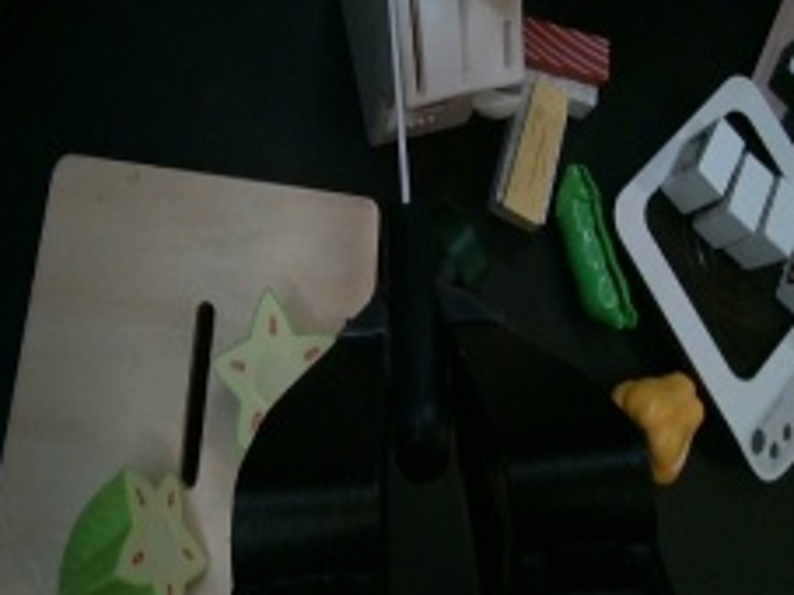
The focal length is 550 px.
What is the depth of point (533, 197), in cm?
34.2
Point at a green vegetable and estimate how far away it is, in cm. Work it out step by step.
Position in the image: (585, 246)
Opposite edges: (564, 257), (615, 242)
Span in pixels = sqrt((615 - 564)^2 + (257 - 242)^2) = 53 px
Physical span: about 3.3 cm
Distance = focal length * physical span / span in pixels = 550 * 3.3 / 53 = 34.2 cm
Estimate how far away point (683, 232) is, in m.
0.35
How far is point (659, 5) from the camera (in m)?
0.41
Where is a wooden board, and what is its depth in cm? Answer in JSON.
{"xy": [162, 299], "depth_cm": 22.9}
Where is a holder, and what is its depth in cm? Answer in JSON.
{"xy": [438, 12], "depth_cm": 26.4}
